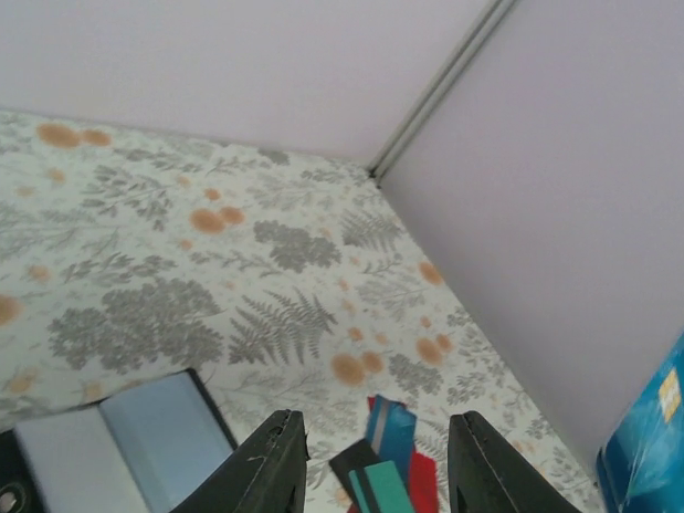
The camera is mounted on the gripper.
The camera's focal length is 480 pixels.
**Where would you grab the card holder at <14, 494>, its right or left side, to pull it out toward the nearest side edge of the image?**
Left.

**Measuring the gap starting at the gripper and ending at the blue VIP card at <665, 461>, which direction would the ruler point, from the camera's view, right or left?**
Right.

